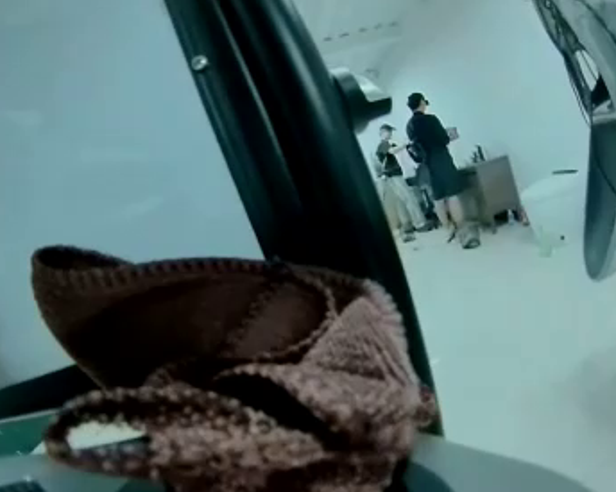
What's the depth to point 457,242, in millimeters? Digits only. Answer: 2714
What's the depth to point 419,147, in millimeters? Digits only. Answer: 2709
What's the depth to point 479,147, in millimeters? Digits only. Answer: 2814
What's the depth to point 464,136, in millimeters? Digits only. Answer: 3015
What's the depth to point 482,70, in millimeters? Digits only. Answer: 2291
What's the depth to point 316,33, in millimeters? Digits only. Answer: 2832
